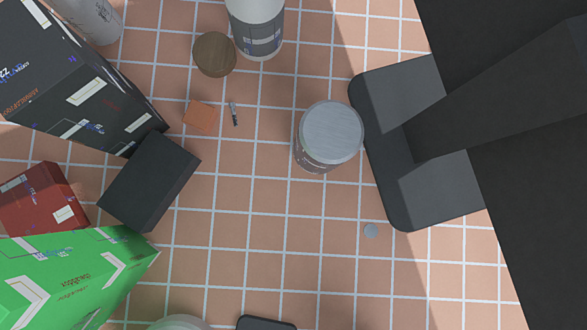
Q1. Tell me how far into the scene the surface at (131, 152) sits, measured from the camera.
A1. Roughly 17.6 in

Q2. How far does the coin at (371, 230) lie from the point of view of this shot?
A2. Roughly 18.3 in

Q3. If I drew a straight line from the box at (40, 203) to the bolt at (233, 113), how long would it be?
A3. Roughly 9.9 in

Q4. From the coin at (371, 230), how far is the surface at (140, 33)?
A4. Roughly 15.8 in

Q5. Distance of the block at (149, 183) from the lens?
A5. Roughly 16.5 in

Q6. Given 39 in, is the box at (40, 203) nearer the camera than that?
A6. Yes

